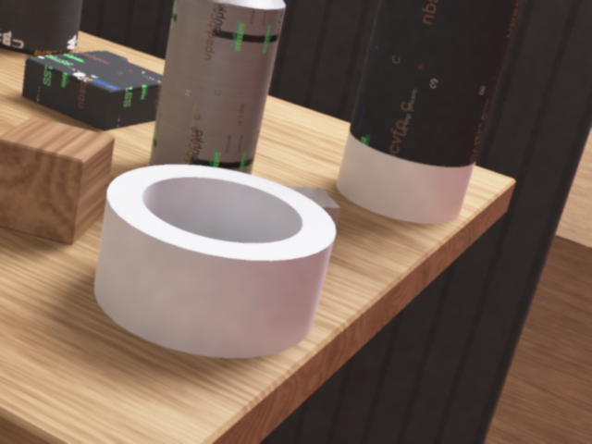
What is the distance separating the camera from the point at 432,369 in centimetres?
113.0

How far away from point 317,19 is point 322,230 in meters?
0.690

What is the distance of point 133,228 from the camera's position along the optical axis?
39.8cm

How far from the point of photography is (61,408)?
35.1cm

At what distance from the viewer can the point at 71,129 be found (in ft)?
1.636

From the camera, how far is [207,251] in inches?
15.35

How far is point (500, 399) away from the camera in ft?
7.439

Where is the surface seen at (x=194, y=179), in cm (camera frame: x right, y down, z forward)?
(-5.0, -2.1, 46.8)

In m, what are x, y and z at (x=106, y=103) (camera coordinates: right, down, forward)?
(-0.129, -0.081, 0.642)

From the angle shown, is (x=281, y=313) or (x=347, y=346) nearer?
(x=281, y=313)

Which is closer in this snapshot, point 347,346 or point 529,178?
point 347,346

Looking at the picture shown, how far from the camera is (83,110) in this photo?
655mm

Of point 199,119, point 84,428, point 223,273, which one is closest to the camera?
point 84,428

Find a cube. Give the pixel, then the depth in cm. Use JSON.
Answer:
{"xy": [54, 178], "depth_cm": 46.5}

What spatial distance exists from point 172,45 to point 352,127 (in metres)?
0.135

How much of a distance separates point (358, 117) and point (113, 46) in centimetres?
35.0

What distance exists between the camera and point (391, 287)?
51.5 cm

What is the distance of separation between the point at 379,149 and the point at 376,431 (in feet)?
2.186
